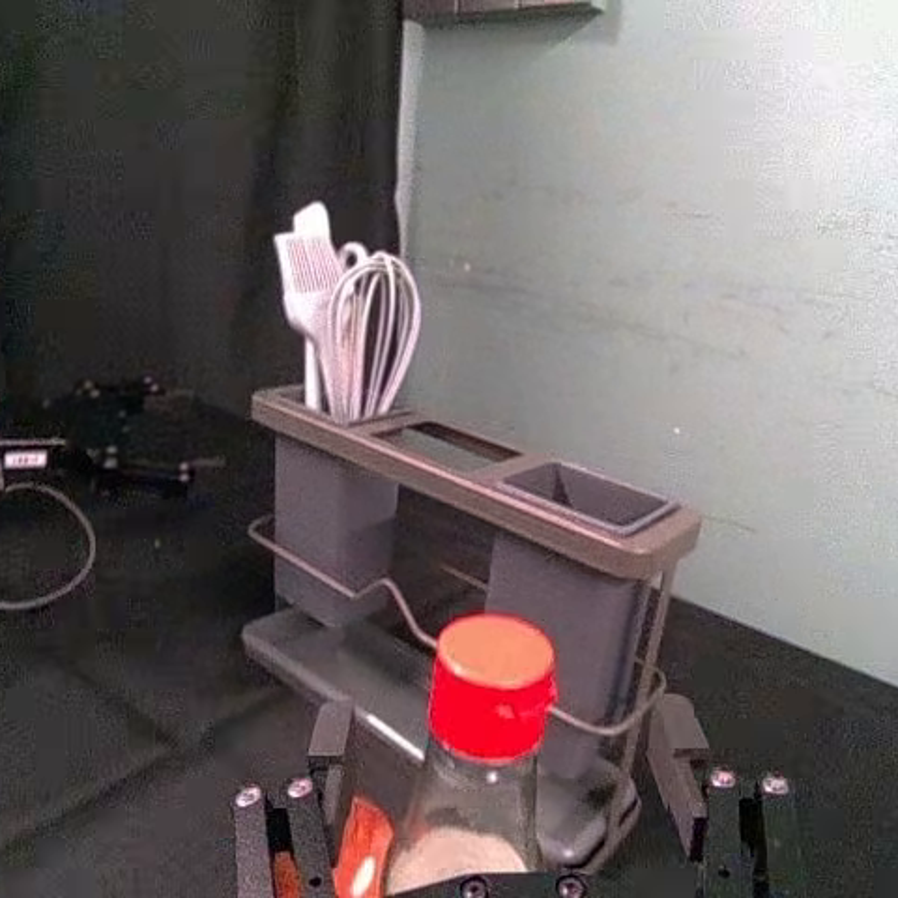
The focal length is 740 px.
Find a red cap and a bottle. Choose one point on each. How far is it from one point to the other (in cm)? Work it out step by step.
Red cap: pixel (494, 665), depth ~ 16.9 cm
Bottle: pixel (468, 818), depth ~ 16.9 cm
Gap across the image ~ 3.6 cm
Depth gap = 16.9 - 16.9 = 0.0 cm
Total distance = sqrt(gap across the image**2 + depth gap**2) = sqrt(3.6**2 + 0.0**2) = 3.6 cm
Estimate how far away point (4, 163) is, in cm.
76.0
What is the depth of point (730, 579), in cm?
84.7
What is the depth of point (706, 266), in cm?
78.8
